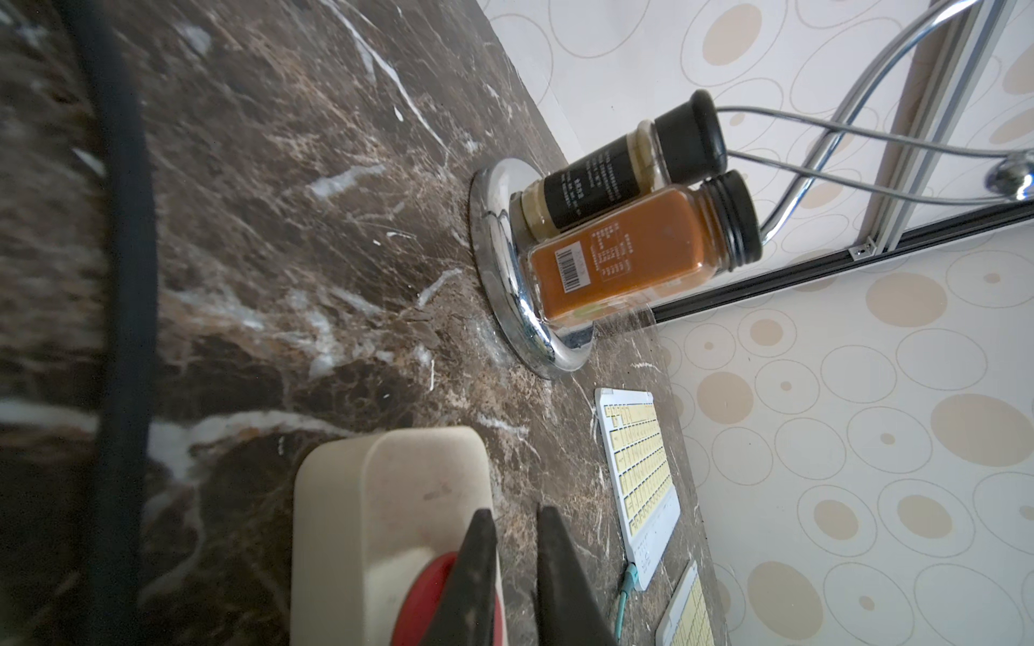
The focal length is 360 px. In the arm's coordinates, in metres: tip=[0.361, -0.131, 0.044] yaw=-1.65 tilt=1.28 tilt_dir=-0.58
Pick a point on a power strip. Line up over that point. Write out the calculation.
Power strip: pixel (364, 491)
Where the gripper would land: (396, 531)
Offset right in the picture ≈ -0.037 m
Offset up in the picture ≈ 0.005 m
Picture right, in the arm's axes = (cos(yaw), sin(yaw)) = (cos(-1.65), sin(-1.65)) = (-0.079, -0.997)
Picture up, in the arm's axes = (-sin(yaw), cos(yaw)) = (0.997, -0.079)
Move = offset right × picture right + offset up × picture up = -0.037 × (-0.079, -0.997) + 0.005 × (0.997, -0.079) = (0.008, 0.036) m
Goal = tip + move = (0.361, -0.131) + (0.008, 0.036) = (0.369, -0.095) m
Length of the move = √(0.008² + 0.036²) = 0.037 m
Lined up already (within 0.02 m)? 0.037 ≥ 0.02, so no
